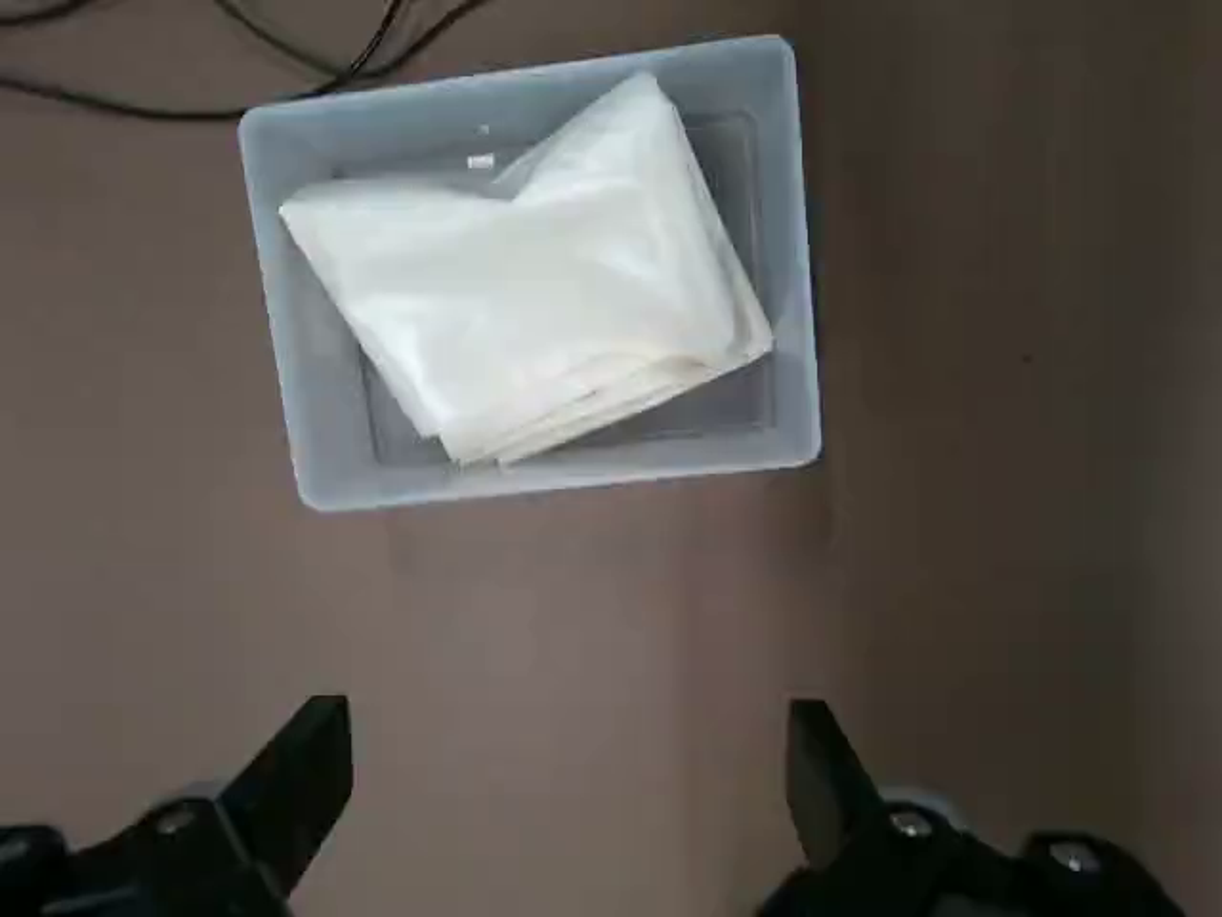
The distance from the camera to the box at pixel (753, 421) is 53.8 cm.
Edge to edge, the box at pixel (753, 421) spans 32.4 cm.
